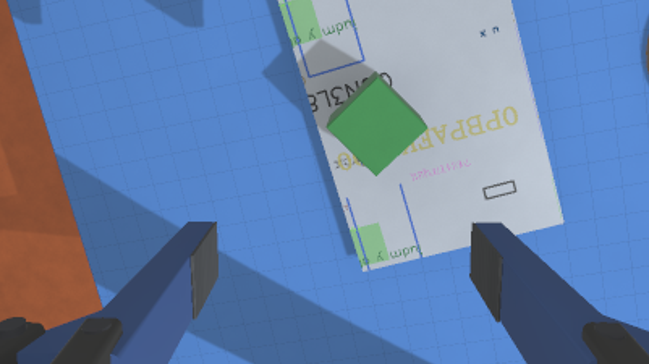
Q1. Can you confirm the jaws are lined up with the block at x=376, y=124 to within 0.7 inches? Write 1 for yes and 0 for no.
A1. 0

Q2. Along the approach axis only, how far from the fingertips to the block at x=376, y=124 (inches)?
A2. 3.9 inches along the approach axis.

